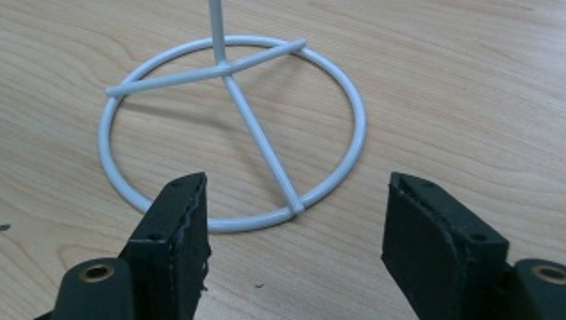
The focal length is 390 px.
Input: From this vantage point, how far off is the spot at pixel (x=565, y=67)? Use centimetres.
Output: Depth: 23.6 centimetres.
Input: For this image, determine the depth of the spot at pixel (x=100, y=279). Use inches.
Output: Approximately 2.5 inches.
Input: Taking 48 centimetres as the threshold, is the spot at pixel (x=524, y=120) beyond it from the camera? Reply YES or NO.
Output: NO.
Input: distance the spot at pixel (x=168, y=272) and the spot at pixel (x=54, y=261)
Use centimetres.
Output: approx 11.0 centimetres
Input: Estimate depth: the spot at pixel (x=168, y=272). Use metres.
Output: It's roughly 0.071 metres from the lens.
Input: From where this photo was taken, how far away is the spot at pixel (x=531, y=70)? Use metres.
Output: Roughly 0.233 metres from the viewpoint.
